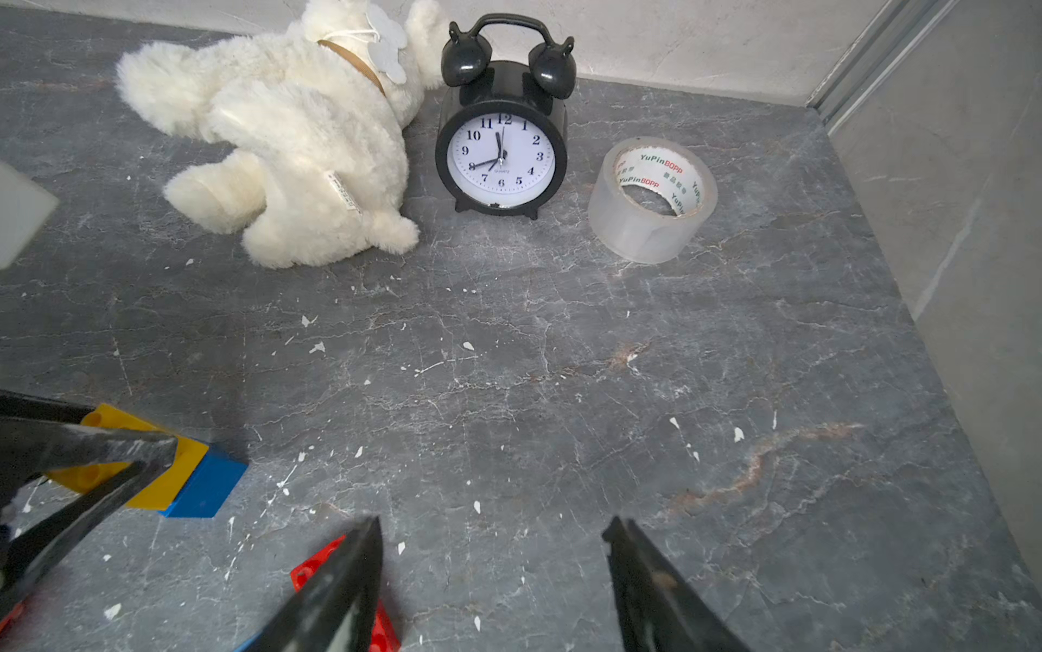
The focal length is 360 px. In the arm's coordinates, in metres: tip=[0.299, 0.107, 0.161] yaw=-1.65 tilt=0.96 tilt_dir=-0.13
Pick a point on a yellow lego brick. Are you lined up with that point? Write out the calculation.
Yellow lego brick: at (81, 478)
Spot straight below the gripper: (486, 536)
Gap right in the image ≈ -0.162 m
Gap up in the image ≈ 0.017 m
Image right, in the arm's axes = (cos(yaw), sin(yaw)) = (cos(-1.65), sin(-1.65)) = (-0.079, -0.997)
Image up, in the arm's axes = (-sin(yaw), cos(yaw)) = (0.997, -0.079)
Move = gap right · image right + gap up · image up = -0.162 · (-0.079, -0.997) + 0.017 · (0.997, -0.079) = (0.030, 0.160) m
New position = tip + move = (0.299, 0.107) + (0.030, 0.160) = (0.329, 0.267) m
Distance to move = √(0.030² + 0.160²) = 0.163 m
Lined up (within 0.02 m)? 0.163 ≥ 0.02, so no
